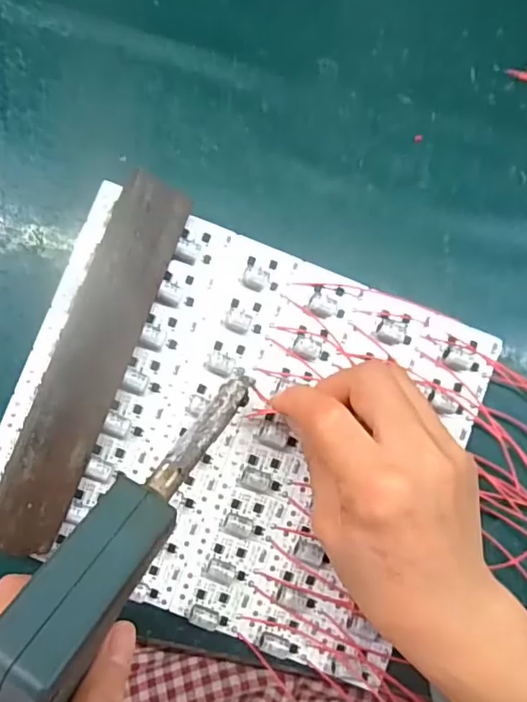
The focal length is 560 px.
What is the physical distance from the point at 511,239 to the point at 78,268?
9.72 inches

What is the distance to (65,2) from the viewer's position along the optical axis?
310mm

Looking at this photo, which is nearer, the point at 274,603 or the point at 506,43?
the point at 274,603

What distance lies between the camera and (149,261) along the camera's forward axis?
28.4 cm

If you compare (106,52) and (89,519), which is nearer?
(89,519)

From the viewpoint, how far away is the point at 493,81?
1.186 feet

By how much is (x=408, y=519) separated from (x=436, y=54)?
275 millimetres

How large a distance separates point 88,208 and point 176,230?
0.052m

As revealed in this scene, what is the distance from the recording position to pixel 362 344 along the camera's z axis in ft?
1.051

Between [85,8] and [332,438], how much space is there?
0.272m

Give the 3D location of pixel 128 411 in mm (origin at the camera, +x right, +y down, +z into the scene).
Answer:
(-74, 33, 288)

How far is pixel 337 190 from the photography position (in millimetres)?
331

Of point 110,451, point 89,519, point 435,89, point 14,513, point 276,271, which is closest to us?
point 89,519

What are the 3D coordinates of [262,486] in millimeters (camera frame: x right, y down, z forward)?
(-3, 72, 290)

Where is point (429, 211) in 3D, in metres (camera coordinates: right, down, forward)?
(0.090, -0.078, 0.343)

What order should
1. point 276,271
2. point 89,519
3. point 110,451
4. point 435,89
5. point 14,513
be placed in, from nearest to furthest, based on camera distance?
point 89,519 < point 14,513 < point 110,451 < point 276,271 < point 435,89

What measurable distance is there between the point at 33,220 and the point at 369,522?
227 mm

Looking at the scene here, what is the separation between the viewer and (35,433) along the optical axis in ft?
0.831

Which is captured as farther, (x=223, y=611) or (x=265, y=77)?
(x=265, y=77)

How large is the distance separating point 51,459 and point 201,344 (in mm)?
100

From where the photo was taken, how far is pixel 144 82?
1.027 ft

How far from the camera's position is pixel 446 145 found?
1.145 ft

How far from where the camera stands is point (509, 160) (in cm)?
35.7
